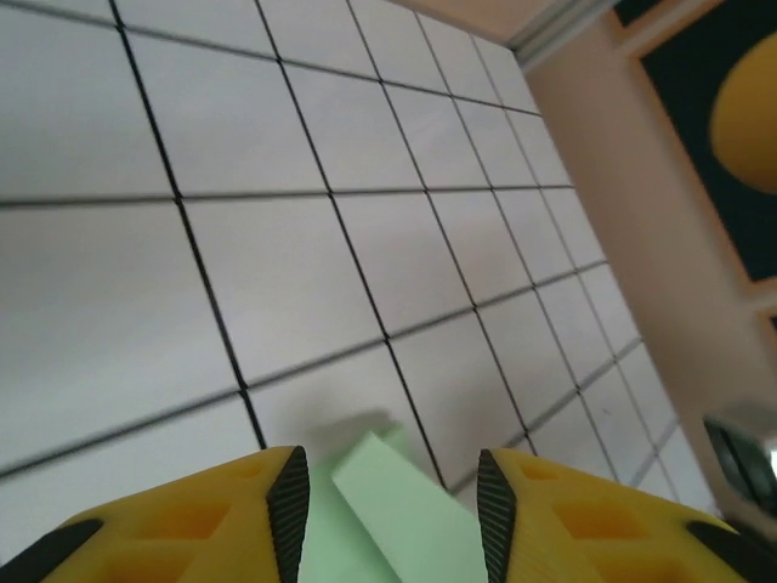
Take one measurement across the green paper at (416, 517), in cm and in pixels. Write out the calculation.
True span ~ 3.9 cm
Endpoints: (383, 557), (440, 490)
Span in pixels = sqrt((440 - 383)**2 + (557 - 490)**2) = 88 px
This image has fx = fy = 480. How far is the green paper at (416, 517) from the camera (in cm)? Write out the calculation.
Depth = focal length * true span / span in pixels = 480 * 3.9 / 88 = 21.3 cm
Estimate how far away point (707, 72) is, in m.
0.55
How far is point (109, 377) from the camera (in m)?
0.19
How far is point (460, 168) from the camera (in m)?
0.43
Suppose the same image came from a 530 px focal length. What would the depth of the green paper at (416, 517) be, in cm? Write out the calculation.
Depth = focal length * true span / span in pixels = 530 * 3.9 / 88 = 23.5 cm
